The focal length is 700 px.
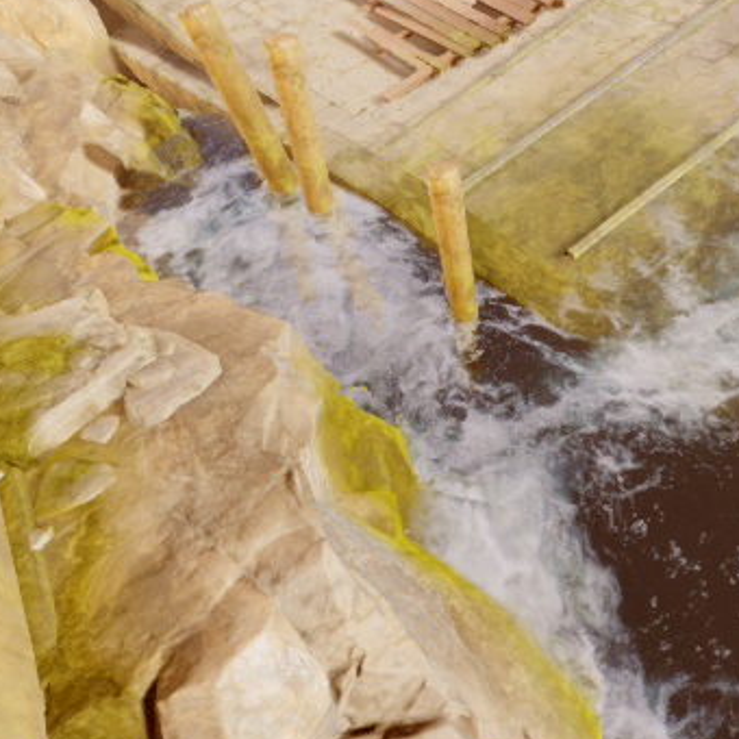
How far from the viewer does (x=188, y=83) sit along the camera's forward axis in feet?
36.6

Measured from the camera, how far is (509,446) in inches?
271

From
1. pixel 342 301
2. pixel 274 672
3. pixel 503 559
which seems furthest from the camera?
pixel 342 301

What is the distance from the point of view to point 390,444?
230 inches

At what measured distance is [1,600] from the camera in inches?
151

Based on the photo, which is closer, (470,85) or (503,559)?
(503,559)

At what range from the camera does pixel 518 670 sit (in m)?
4.02

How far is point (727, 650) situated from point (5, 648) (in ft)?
16.3

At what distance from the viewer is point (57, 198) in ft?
31.0

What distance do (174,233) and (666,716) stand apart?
313 inches

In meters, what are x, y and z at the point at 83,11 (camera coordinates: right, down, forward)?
(-4.53, -5.60, 12.21)

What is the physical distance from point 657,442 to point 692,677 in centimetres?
221

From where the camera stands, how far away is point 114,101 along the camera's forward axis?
1132cm

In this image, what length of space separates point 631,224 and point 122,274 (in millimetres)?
5035

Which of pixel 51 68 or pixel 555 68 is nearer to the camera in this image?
pixel 555 68

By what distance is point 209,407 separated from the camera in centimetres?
500

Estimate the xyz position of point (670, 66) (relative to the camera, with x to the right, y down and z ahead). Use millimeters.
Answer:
(3720, -3648, 8910)

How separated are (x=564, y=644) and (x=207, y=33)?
6.85m

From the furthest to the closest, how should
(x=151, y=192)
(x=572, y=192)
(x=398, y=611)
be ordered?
(x=151, y=192) > (x=572, y=192) > (x=398, y=611)

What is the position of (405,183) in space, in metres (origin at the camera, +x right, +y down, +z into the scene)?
(0.44, -2.08, 8.38)

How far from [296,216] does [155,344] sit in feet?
13.6

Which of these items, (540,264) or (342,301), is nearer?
(540,264)

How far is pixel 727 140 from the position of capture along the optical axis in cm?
774
